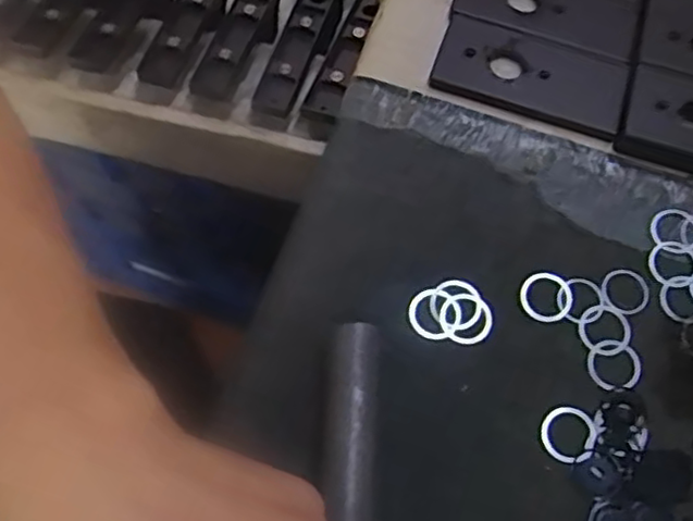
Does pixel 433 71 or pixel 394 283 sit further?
pixel 433 71

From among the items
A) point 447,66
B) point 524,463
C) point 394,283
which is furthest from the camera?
point 447,66

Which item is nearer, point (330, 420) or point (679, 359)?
point (330, 420)

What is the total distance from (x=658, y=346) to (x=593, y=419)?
2.04 inches

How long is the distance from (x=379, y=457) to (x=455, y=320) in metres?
0.077

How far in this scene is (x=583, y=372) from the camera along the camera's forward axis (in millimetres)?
348

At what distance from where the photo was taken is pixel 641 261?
370 mm

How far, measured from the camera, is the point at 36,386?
234mm

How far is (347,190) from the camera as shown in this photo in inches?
15.15

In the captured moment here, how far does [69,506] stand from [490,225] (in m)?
0.240

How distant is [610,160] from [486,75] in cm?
8.2

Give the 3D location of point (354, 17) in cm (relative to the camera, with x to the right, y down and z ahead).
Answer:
(0.7, -19.9, 60.3)

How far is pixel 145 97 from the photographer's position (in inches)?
22.61

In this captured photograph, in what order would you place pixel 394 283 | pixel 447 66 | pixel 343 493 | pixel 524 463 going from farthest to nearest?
pixel 447 66
pixel 394 283
pixel 524 463
pixel 343 493

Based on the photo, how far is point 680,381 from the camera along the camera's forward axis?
1.136 ft

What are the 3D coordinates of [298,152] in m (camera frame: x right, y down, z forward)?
(-0.035, -0.081, 0.550)

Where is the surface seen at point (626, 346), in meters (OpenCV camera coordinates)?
(0.136, 0.042, 0.351)

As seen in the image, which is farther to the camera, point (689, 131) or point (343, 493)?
point (689, 131)

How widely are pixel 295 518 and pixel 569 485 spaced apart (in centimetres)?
14.5

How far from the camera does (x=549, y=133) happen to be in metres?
0.396

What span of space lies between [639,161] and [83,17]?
511 millimetres

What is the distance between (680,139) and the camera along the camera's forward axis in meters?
0.378

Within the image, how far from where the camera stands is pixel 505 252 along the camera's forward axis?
0.369 meters
